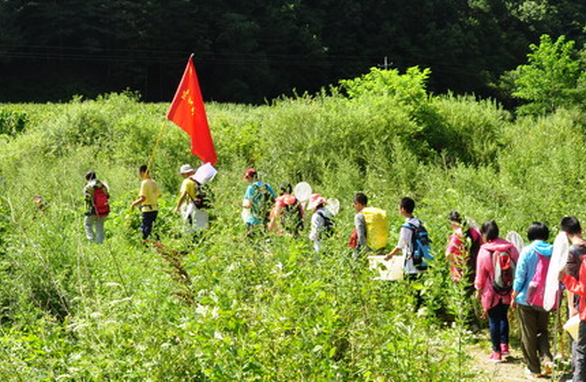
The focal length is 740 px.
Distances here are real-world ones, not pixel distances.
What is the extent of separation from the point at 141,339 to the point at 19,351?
46.9 inches

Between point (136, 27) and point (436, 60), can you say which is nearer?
point (136, 27)

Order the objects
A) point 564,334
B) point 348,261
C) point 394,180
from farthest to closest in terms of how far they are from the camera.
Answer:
point 394,180 → point 564,334 → point 348,261

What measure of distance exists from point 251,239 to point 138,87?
51.8 metres

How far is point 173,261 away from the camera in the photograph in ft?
16.1

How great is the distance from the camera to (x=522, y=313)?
26.0ft

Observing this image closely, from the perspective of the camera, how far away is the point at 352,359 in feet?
14.0

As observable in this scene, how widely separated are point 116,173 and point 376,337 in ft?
45.9

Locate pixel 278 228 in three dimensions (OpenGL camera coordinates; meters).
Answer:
(-0.18, -0.46, -9.05)

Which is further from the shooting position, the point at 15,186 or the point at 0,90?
the point at 0,90

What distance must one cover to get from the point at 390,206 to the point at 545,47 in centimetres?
4128

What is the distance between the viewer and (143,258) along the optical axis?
6.55m

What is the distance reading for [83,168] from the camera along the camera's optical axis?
18684mm

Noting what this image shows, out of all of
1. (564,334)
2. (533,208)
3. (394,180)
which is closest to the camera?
(564,334)

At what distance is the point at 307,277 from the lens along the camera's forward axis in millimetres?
5222

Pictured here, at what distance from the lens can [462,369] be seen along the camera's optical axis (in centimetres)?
383

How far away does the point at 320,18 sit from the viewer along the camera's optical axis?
71.0 metres

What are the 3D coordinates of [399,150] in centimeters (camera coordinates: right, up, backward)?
(238, 89, -1668)

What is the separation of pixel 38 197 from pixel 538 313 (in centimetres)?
841

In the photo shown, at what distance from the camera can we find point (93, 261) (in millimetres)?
7405

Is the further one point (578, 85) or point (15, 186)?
point (578, 85)

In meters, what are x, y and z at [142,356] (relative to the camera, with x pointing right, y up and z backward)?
(-0.80, -0.88, -3.83)

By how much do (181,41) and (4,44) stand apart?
13882 mm
